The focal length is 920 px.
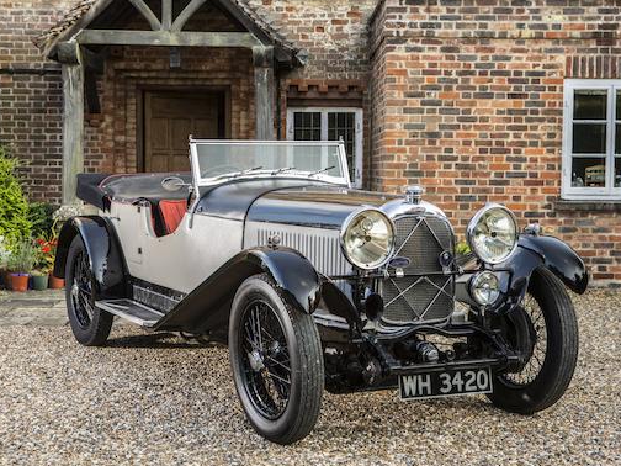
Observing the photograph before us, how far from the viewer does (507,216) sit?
14.8 ft

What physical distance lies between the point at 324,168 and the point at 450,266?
1597mm

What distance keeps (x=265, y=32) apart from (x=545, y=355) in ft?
20.1

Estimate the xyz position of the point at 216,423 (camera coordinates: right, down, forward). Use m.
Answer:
(-0.46, 0.93, 4.48)

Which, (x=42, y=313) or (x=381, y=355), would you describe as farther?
(x=42, y=313)

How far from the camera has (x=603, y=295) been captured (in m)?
9.39

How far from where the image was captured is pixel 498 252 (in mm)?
4513

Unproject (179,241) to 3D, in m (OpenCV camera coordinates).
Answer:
(-0.80, 0.05, 5.62)

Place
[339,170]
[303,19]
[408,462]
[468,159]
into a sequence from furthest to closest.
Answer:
[303,19] → [468,159] → [339,170] → [408,462]

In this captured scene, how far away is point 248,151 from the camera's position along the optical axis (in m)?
5.78

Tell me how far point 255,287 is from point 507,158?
20.0 feet

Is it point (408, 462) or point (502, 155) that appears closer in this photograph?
point (408, 462)

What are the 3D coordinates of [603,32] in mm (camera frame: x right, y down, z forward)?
(3057, -2092, 9611)

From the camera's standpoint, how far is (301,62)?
1059 cm

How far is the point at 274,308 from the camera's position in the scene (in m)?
4.06

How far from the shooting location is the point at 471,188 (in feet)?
32.0

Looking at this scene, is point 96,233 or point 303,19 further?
point 303,19

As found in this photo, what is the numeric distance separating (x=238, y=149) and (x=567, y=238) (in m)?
5.14

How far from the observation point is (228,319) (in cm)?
494

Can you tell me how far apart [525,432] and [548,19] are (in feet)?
20.8

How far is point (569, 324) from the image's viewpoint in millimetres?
4491

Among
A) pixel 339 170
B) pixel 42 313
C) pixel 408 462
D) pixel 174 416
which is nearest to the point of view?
pixel 408 462

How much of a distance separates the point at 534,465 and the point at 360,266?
112 centimetres
